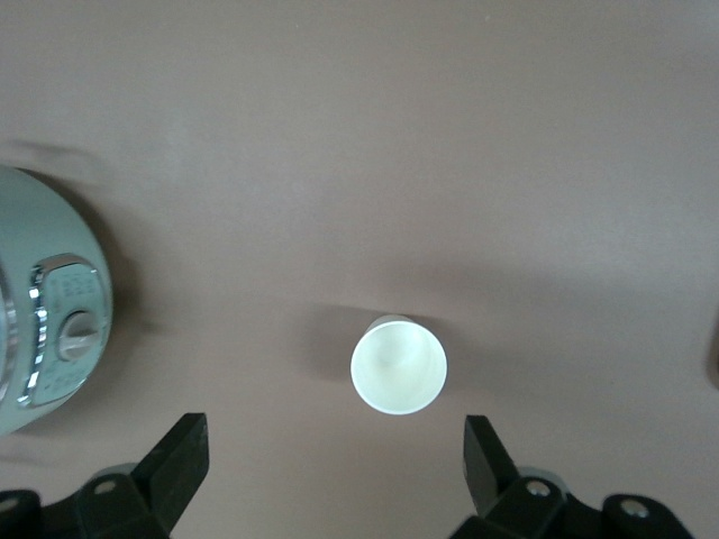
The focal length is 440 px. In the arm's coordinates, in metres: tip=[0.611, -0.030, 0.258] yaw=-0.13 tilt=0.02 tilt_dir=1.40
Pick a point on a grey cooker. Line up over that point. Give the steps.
Grey cooker: at (46, 303)
Where the gripper would land: (352, 318)
Offset right in the picture ≈ -0.223 m
Offset up in the picture ≈ 0.033 m
Picture right, in the arm's axes = (cos(yaw), sin(yaw)) = (cos(-0.13), sin(-0.13)) = (0.992, -0.130)
Picture up, in the arm's axes = (-sin(yaw), cos(yaw)) = (0.130, 0.992)
Move = offset right × picture right + offset up × picture up = -0.223 × (0.992, -0.130) + 0.033 × (0.130, 0.992) = (-0.217, 0.062) m
New position = tip + move = (0.611, -0.030) + (-0.217, 0.062) = (0.394, 0.032) m
Length of the move = √((-0.217)² + 0.062²) = 0.226 m
Lined up before the move (within 0.02 m)? 0.226 ≥ 0.02, so no
